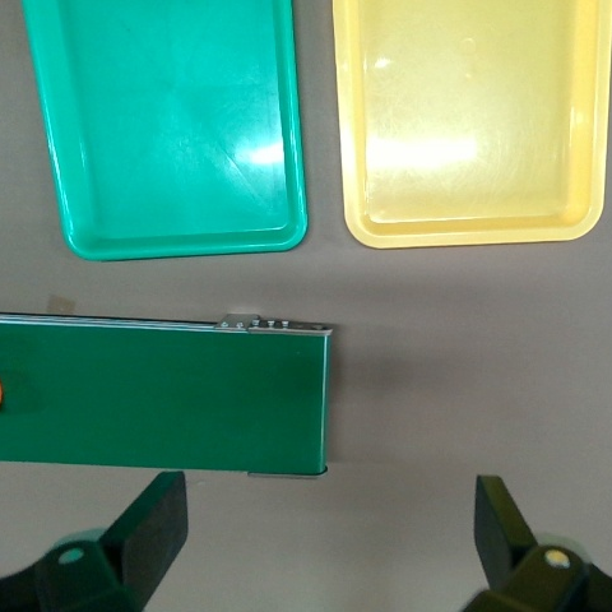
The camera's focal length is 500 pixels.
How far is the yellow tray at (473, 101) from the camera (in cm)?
49.8
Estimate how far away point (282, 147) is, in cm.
51.1
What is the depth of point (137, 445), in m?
0.502
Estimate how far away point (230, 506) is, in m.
0.596
